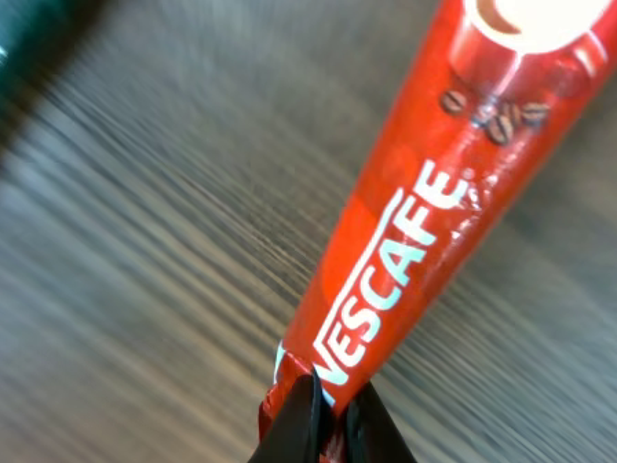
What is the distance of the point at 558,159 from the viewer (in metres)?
0.09

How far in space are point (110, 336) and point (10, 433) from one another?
0.171 feet

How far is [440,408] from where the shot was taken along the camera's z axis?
0.11 m

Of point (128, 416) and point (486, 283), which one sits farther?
point (128, 416)

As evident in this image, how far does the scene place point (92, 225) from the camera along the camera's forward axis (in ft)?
0.38

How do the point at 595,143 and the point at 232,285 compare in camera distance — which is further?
the point at 232,285

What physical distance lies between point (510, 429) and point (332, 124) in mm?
87

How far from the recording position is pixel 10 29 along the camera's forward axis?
0.321 feet

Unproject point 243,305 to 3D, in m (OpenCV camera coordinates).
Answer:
(-0.016, 0.018, 0.113)

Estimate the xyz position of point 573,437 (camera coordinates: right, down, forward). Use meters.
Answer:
(0.066, 0.051, 0.106)

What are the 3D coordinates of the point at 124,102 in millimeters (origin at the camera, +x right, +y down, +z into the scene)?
(-42, -30, 105)

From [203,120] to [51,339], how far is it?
0.08 meters

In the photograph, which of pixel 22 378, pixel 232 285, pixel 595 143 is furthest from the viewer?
pixel 22 378

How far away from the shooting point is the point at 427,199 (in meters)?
0.07

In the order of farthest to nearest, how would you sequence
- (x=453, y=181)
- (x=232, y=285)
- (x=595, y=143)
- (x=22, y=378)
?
(x=22, y=378), (x=232, y=285), (x=595, y=143), (x=453, y=181)

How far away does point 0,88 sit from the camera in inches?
4.18

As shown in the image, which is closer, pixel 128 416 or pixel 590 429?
pixel 590 429

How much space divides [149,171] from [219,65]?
3.0 cm

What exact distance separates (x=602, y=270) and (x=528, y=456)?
5.2cm

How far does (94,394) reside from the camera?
0.425 ft

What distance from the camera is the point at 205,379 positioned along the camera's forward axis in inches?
4.78

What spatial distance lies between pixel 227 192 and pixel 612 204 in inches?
3.35

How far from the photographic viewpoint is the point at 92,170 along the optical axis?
11.1cm
